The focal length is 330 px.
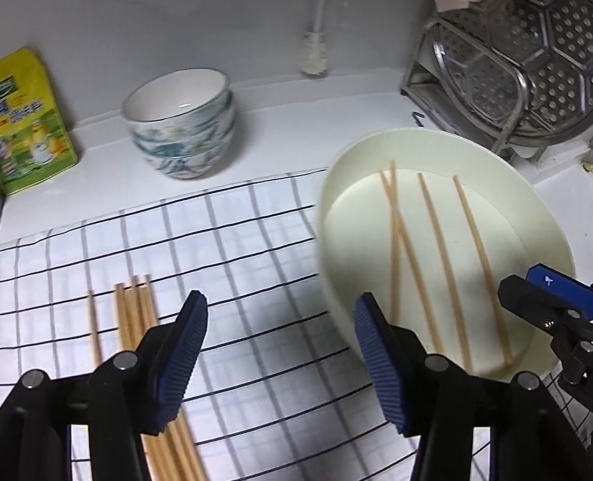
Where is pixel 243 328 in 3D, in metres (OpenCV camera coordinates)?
(-0.046, 0.078, 0.283)

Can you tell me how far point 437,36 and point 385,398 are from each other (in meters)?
0.53

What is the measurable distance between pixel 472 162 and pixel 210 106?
0.31m

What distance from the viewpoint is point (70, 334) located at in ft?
0.82

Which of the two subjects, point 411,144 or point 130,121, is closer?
point 130,121

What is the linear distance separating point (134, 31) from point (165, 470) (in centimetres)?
45.1

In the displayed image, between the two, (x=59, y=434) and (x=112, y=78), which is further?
(x=112, y=78)

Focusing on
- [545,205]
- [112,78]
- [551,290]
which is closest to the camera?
[551,290]

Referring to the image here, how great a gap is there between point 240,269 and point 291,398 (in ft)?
0.43

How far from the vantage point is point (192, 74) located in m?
0.33

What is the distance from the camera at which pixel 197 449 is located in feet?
0.72

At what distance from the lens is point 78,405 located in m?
0.06

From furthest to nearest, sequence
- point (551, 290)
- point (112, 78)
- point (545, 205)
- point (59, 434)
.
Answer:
point (112, 78) → point (545, 205) → point (551, 290) → point (59, 434)

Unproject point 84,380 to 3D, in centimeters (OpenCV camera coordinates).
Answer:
(-5.6, 3.9, 6.9)

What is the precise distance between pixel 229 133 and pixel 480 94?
36.0 cm

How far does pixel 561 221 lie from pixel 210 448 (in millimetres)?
567

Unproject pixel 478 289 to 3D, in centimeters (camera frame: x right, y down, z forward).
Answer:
(18.8, 5.3, 30.0)

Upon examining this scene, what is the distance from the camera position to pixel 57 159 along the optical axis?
0.34m

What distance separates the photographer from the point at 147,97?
1.054ft

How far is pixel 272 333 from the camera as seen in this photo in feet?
0.93

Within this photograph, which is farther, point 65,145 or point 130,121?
point 65,145

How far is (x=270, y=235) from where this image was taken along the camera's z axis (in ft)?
1.11

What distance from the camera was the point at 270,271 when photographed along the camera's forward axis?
0.32 metres
